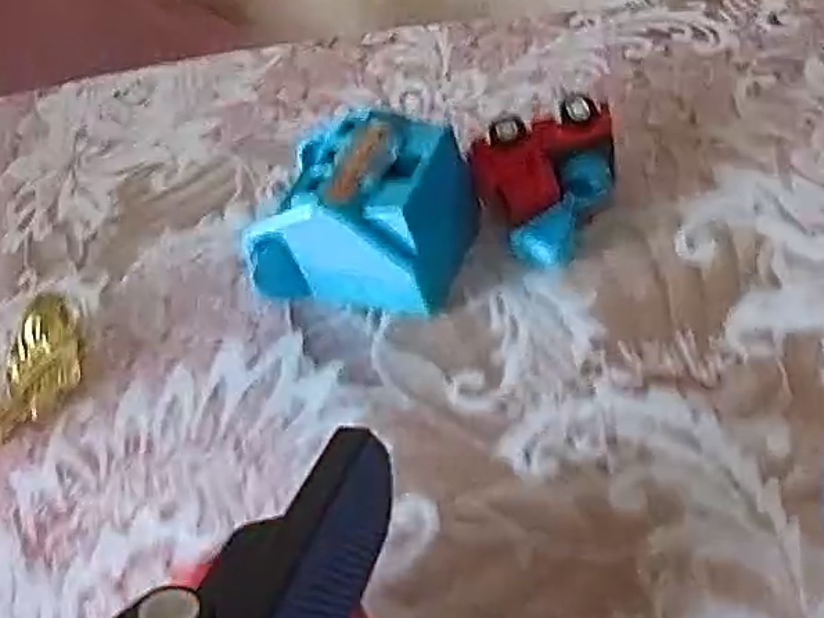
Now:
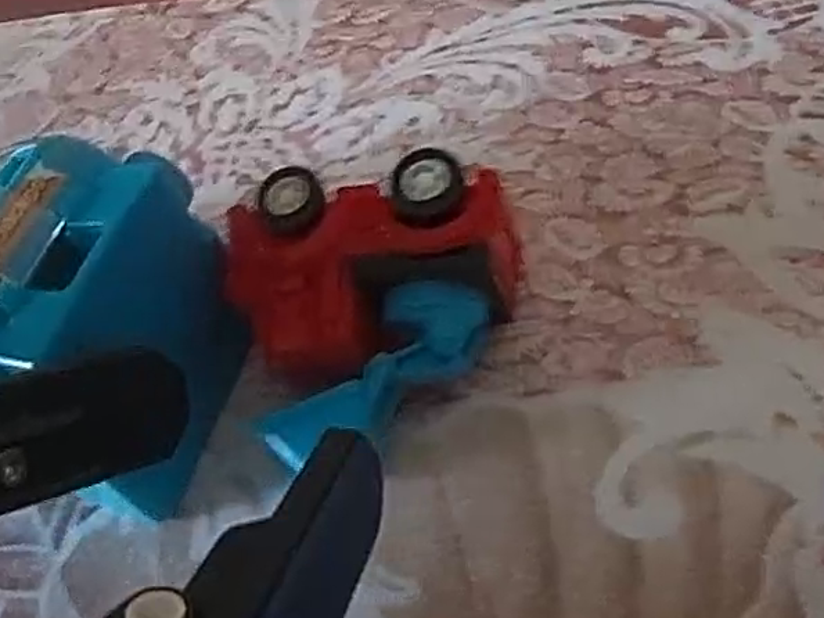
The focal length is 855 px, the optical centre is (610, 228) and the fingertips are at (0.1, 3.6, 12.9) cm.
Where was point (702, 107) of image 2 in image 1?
[698, 72]
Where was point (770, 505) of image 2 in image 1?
[757, 239]
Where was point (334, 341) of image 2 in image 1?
[543, 192]
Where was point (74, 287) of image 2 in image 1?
[415, 177]
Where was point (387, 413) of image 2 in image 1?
[571, 225]
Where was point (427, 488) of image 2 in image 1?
[594, 260]
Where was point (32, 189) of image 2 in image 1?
[374, 132]
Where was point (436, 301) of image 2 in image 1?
[589, 166]
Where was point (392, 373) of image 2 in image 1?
[574, 202]
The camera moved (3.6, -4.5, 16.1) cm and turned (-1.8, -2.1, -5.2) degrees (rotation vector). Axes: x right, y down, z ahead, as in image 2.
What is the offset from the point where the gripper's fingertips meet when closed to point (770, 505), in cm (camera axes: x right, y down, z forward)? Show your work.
Same point in image 1: (757, 239)
Lens distortion: small
Without the rotation = (757, 239) rotated by (1.8, 2.1, 5.2) degrees = (789, 227)
Disparity in y = 227 − 505 = -278 px
Pixels from centre = 227 − 228 = -1 px
Depth = (focal length × move down − pixels from centre × move ahead) / disparity = (855 × (-4.5) − (-1) × 16.1) / (-278) = (-3847.5 − (-16.1)) / (-278) = -3831.4 / (-278) = 13.8 cm
Right of the camera ≈ 2.7 cm
Down from the camera ≈ 4.7 cm
Offset = (right, down, depth) − fingertips = (2.7, 4.7, 13.8) − (0.1, 3.6, 12.9) = (2.6, 1.1, 0.9) cm
Would the fingertips close on that exact spot? maybe
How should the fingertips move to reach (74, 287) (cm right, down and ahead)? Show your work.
Same point in image 1: (415, 177)
Lens distortion: too large to triangulate
Depth by eye ≈ 11.7 cm
Right of the camera ≈ -8.6 cm
Down from the camera ≈ 0.9 cm
Offset = (right, down, depth) − fingertips = (-8.6, 0.9, 11.7) − (0.1, 3.6, 12.9) = (-8.7, -2.7, -1.2) cm
Would the fingertips close on that exact spot? no
